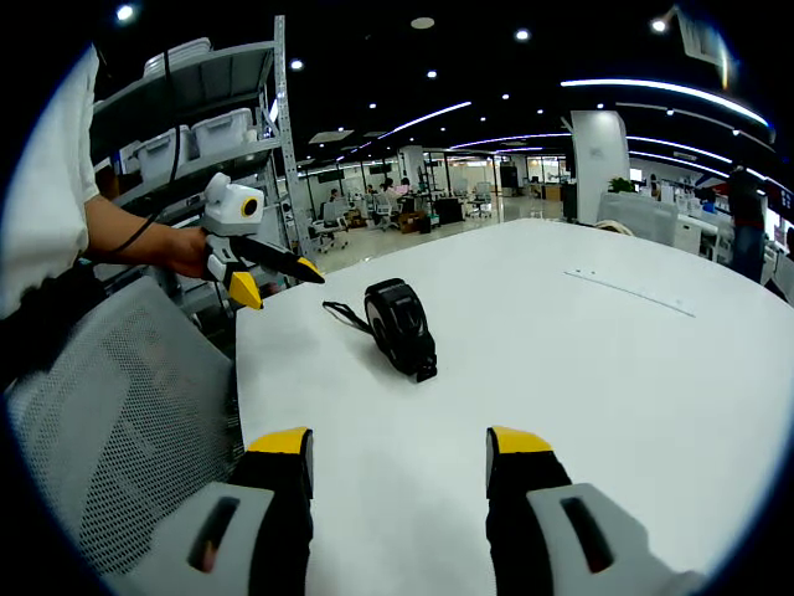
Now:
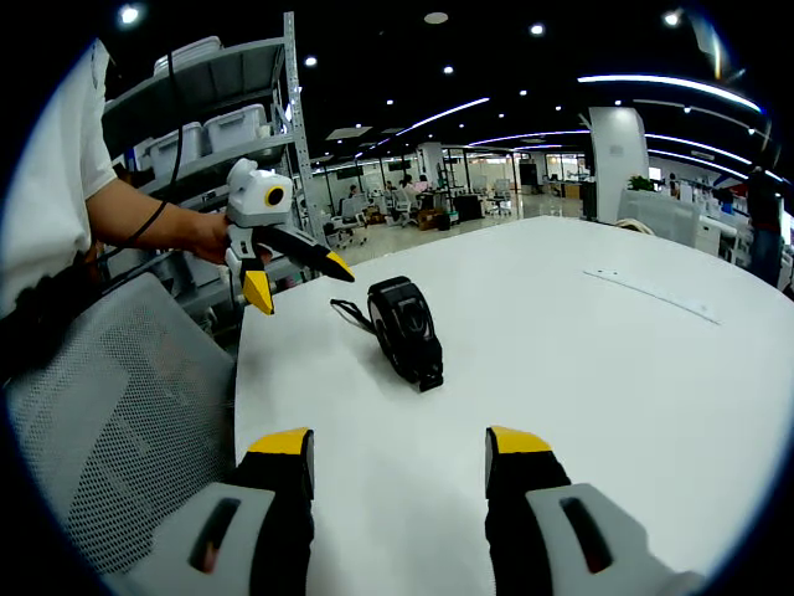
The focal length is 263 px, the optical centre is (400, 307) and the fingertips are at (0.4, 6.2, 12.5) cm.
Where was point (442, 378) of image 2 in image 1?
[436, 369]
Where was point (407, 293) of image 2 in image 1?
[403, 293]
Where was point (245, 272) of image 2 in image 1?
[231, 275]
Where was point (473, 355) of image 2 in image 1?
[464, 352]
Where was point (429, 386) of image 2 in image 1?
[425, 377]
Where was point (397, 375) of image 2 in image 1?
[394, 369]
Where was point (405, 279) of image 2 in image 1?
[399, 281]
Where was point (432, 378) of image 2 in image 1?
[428, 369]
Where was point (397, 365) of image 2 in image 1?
[395, 360]
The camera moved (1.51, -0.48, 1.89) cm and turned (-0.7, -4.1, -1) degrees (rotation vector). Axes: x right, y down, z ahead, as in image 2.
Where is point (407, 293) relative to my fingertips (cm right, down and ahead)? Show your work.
Same point in image 1: (403, 293)
Lens distortion: small
Without the rotation = (403, 293) rotated by (0.7, 4.1, 1) degrees = (422, 290)
Shift in x = 422 − 407 = 15 px
Pixels from centre = 422 − 400 = 22 px
Depth = (focal length × move right − pixels from centre × move ahead) / shift = (263 × 1.51 − 22 × 1.89) / 15 = (397.13 − 41.58) / 15 = 355.55 / 15 = 23.7 cm
Right of the camera = (x − centre x) × depth / focal length = (407 − 400) × 23.7 / 263 = 0.6 cm
Down from the camera = (y − centre y) × depth / focal length = (293 − 307) × 23.7 / 263 = -1.3 cm
Offset = (right, down, depth) − fingertips = (0.6, -1.3, 23.7) − (0.4, 6.2, 12.5) = (0.2, -7.5, 11.2) cm
Between the fingers? no
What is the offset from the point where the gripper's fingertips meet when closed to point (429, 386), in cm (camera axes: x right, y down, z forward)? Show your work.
Same point in image 1: (425, 377)
Lens distortion: too large to triangulate
Depth ≈ 23.0 cm
Right of the camera ≈ 2.6 cm
Down from the camera ≈ 7.2 cm
Offset = (right, down, depth) − fingertips = (2.6, 7.2, 23.0) − (0.4, 6.2, 12.5) = (2.2, 1.0, 10.5) cm
Between the fingers? no
